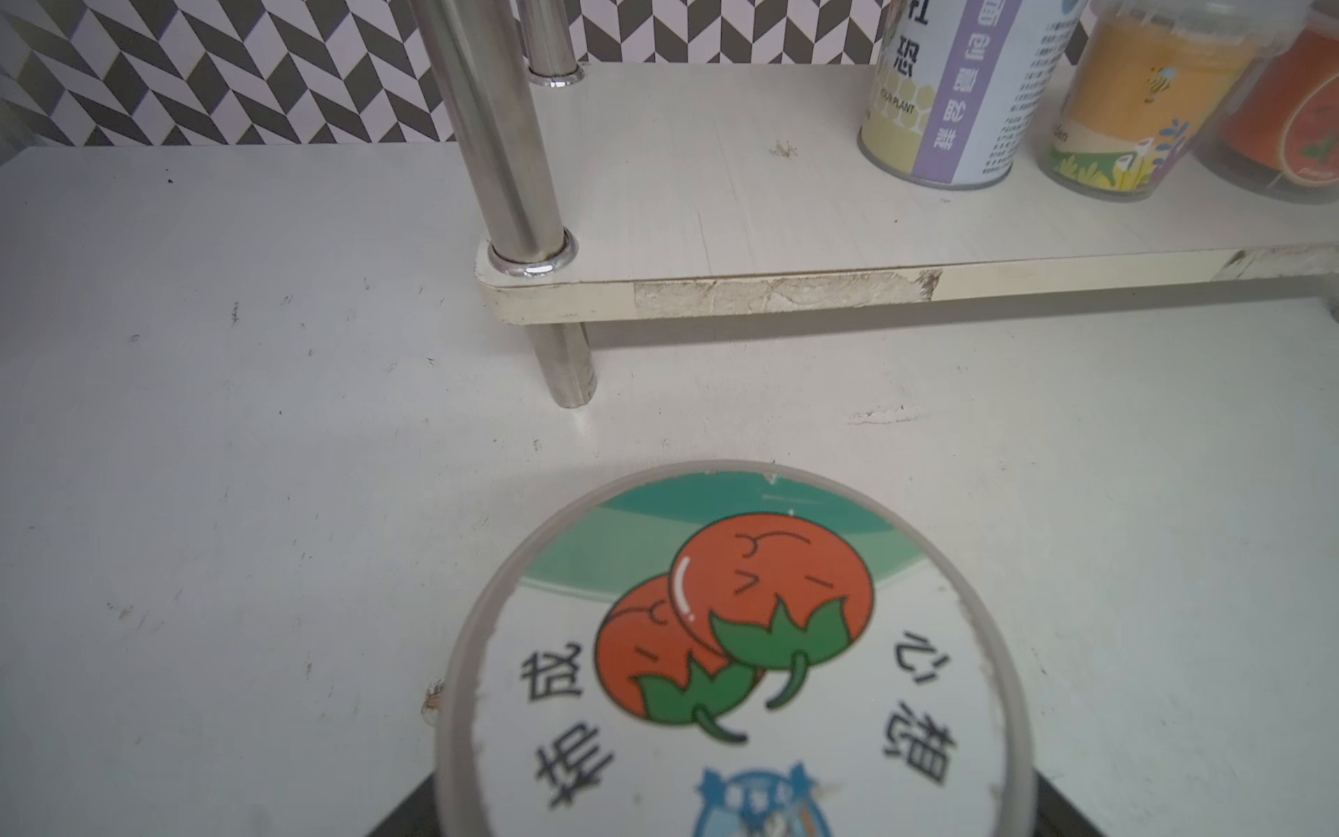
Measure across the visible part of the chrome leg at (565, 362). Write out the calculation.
Real size ≈ 2.1 cm
Opposite edges: (541, 368), (590, 358)
Size in pixels = sqrt((590 - 541)^2 + (368 - 358)^2) = 50 px
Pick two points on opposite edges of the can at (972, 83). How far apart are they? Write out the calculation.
Real size ≈ 6.6 cm
Opposite edges: (879, 60), (1039, 101)
Size in pixels = sqrt((1039 - 879)^2 + (101 - 60)^2) = 165 px
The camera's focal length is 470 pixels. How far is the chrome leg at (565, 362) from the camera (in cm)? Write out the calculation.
Depth = focal length * real size / size in pixels = 470 * 2.1 / 50 = 19.7 cm
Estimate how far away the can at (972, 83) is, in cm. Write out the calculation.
Depth = focal length * real size / size in pixels = 470 * 6.6 / 165 = 18.8 cm
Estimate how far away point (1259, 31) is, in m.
0.171
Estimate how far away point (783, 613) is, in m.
0.079
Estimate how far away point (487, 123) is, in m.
0.129
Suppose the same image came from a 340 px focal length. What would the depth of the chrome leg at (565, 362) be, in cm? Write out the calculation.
Depth = focal length * real size / size in pixels = 340 * 2.1 / 50 = 14.3 cm
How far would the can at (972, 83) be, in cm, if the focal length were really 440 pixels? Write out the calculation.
Depth = focal length * real size / size in pixels = 440 * 6.6 / 165 = 17.6 cm
